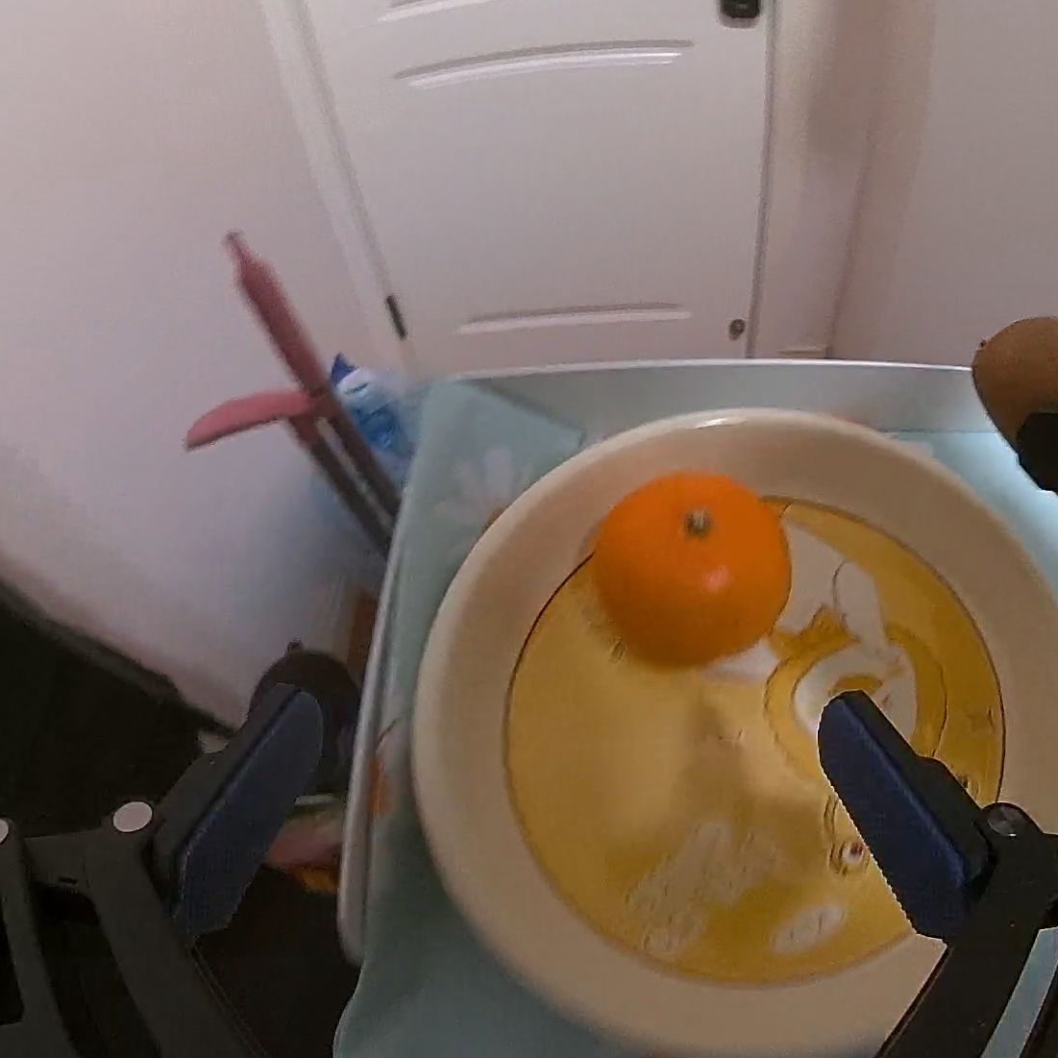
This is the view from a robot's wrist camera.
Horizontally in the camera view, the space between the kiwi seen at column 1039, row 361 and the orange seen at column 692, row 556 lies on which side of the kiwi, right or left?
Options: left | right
left

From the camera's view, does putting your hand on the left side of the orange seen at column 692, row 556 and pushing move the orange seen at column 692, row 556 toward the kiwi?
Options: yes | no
yes

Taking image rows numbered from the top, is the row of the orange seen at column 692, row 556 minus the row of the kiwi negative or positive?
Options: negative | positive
positive

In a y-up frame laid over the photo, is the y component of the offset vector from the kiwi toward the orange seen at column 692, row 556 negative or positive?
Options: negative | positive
negative

